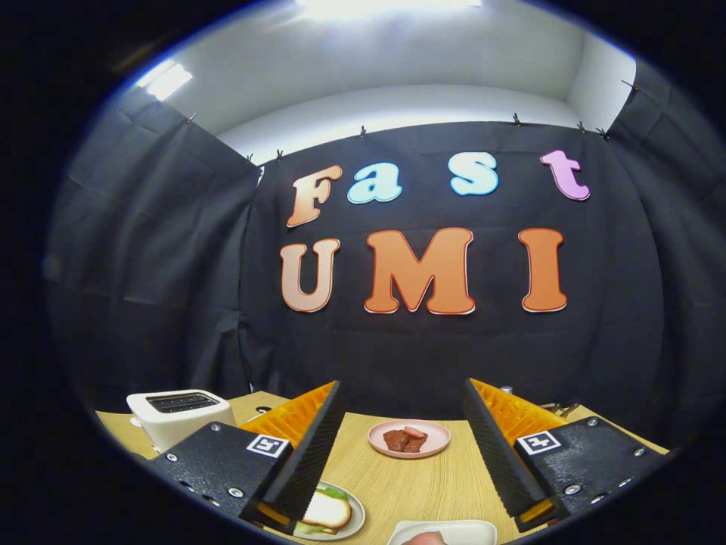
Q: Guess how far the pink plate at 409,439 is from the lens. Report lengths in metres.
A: The range from the camera to the pink plate at 409,439 is 0.454 metres.
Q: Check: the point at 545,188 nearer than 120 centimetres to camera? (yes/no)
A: yes
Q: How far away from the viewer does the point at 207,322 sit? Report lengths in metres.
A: The point at 207,322 sits 1.019 metres from the camera.
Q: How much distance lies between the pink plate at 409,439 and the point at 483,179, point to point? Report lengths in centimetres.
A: From the pink plate at 409,439 to the point at 483,179 it is 100.1 centimetres.
